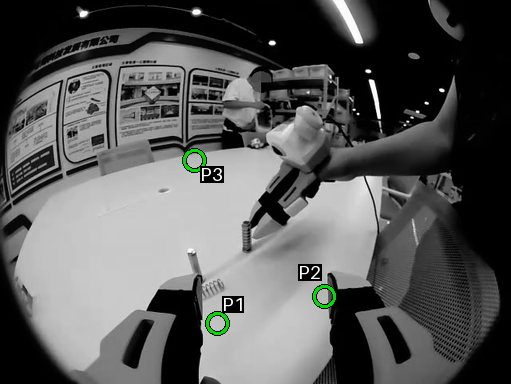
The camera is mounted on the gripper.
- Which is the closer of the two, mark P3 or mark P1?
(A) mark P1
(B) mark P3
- (A)
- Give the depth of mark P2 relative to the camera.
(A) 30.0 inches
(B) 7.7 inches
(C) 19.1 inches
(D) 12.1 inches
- (B)
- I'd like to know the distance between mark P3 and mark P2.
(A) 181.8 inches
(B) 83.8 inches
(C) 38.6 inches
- (C)
